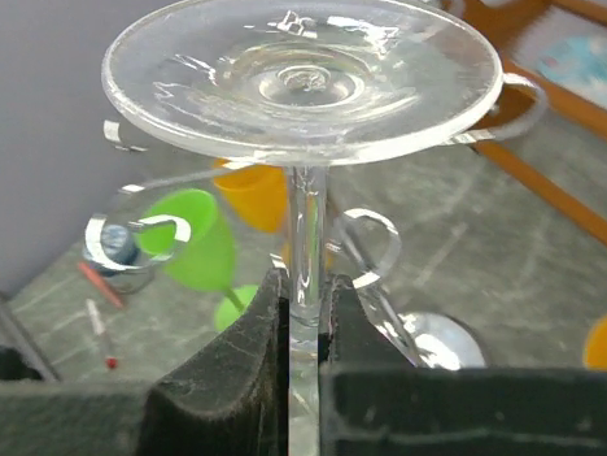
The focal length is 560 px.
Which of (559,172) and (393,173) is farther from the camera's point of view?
(393,173)

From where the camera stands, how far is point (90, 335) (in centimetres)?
73.5

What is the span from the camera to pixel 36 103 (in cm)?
78.8

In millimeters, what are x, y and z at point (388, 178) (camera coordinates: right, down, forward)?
(113, -65, 733)

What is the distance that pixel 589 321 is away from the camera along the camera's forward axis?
515 millimetres

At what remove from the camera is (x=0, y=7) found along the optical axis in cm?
71.9

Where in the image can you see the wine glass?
(302, 76)

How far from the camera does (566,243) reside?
22.70 inches

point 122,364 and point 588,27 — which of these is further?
point 122,364

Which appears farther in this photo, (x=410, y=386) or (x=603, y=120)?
(x=603, y=120)

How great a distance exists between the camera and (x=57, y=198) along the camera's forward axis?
2.814 ft

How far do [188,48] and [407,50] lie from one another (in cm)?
5.0

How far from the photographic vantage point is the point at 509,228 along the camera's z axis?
61.6cm

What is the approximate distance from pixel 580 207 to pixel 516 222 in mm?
69

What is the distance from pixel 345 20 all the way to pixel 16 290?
33.65 inches

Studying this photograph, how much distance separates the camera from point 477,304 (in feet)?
1.86

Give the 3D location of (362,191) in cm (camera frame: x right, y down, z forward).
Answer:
(7.9, -4.8, 73.6)

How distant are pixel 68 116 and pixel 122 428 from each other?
2.864 ft
